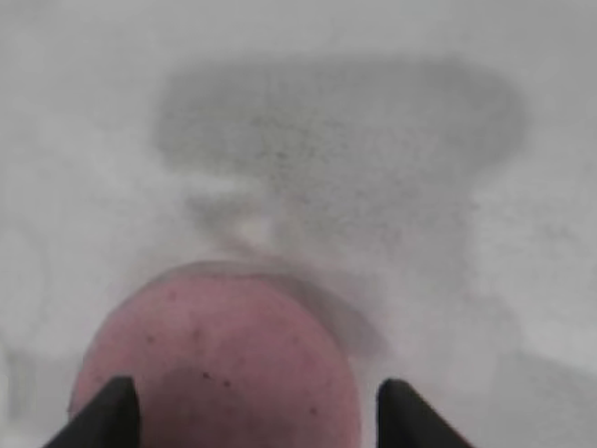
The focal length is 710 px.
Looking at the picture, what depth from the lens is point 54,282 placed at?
181 millimetres

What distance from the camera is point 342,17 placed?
0.563 ft

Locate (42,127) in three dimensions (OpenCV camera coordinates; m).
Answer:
(-0.065, -0.025, 0.179)

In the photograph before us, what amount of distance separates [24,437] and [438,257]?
0.118m

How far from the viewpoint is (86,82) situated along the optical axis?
0.582ft

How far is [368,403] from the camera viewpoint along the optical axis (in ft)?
0.572

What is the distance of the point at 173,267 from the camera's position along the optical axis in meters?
0.178

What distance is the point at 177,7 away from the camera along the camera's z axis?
175mm

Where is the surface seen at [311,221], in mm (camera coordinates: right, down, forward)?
(3, 0, 174)

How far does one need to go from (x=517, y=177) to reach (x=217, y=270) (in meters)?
0.075

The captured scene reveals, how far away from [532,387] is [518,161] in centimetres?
5.4

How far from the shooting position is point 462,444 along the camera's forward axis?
0.323 ft

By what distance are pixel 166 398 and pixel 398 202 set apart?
78 millimetres

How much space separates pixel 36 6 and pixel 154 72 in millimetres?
35

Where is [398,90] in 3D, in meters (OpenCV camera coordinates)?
(0.024, -0.032, 0.171)

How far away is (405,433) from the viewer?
0.336 ft

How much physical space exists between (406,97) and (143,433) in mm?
98

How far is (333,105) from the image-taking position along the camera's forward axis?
17.2 centimetres
